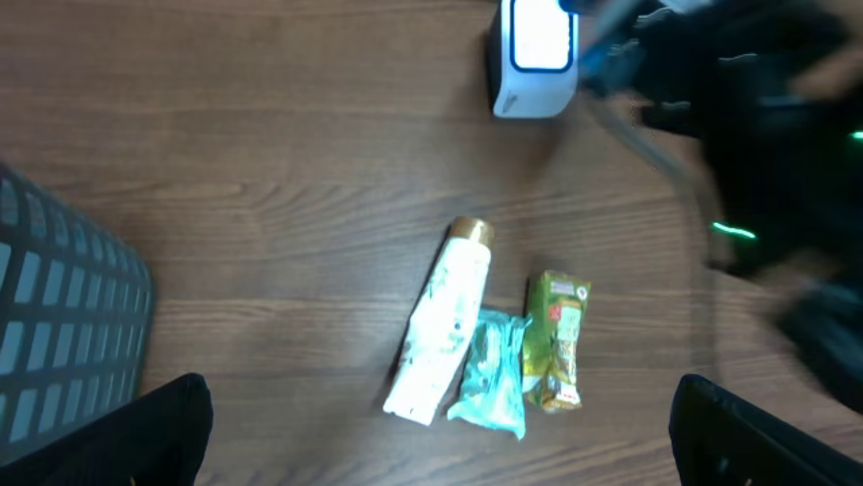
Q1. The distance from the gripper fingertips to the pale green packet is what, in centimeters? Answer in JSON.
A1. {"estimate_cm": 35.7}

